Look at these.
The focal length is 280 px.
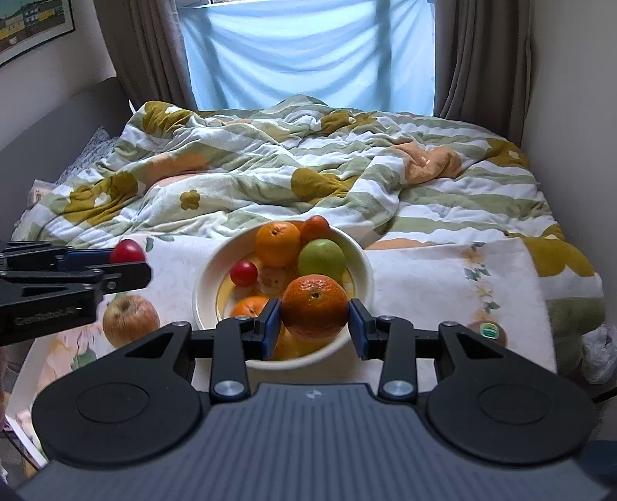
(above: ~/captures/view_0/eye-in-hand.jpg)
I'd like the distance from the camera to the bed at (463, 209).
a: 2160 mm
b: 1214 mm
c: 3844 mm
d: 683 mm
d
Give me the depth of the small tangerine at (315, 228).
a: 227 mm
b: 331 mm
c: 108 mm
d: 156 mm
b
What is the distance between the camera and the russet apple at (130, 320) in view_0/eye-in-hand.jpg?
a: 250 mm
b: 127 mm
a
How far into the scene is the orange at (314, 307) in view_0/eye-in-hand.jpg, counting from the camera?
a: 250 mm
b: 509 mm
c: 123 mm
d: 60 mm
c
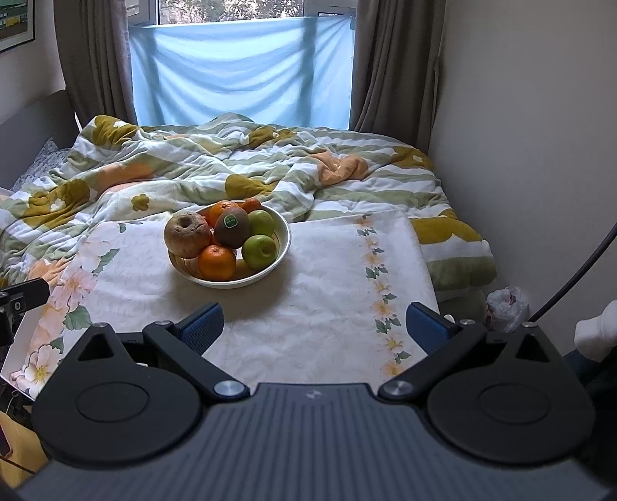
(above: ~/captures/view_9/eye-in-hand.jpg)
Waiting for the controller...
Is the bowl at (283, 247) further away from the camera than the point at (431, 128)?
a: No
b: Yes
a
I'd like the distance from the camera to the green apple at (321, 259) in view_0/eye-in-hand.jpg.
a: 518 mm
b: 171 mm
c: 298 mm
c
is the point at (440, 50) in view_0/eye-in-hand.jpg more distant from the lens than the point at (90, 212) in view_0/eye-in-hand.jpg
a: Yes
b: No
a
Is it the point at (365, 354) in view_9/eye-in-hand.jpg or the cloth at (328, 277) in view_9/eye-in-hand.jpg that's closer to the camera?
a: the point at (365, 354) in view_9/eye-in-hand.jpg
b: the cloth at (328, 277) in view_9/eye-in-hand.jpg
a
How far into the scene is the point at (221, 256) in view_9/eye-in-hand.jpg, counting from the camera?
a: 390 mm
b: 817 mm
a
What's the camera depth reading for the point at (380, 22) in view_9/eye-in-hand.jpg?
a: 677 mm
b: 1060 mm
b
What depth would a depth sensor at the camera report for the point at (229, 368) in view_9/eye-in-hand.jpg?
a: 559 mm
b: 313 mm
b
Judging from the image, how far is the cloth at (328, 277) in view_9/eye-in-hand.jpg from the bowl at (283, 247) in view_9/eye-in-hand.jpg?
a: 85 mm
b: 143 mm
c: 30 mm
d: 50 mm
a
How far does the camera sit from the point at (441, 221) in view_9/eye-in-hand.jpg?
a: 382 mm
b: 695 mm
b
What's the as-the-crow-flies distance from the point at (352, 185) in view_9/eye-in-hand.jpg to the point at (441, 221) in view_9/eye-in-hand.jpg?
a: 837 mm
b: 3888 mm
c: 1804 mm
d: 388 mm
d
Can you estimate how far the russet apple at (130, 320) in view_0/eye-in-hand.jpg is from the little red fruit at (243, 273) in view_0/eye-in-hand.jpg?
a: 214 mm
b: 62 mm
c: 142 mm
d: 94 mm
c
